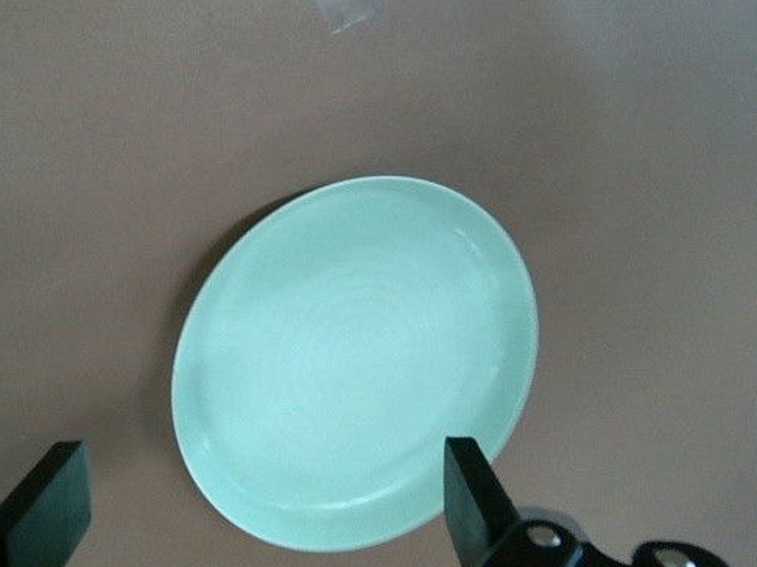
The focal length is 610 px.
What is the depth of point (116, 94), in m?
0.237
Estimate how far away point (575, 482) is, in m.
0.363
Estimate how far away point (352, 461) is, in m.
0.305
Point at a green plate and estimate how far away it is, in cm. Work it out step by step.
Position in the image: (357, 359)
Endpoints: (209, 502), (498, 222)
Size in pixels = √((498 − 209)² + (502 − 222)²) = 402 px
Physical size ≈ 18.8 cm
Depth = focal length × physical size / size in pixels = 610 × 18.8 / 402 = 28.5 cm
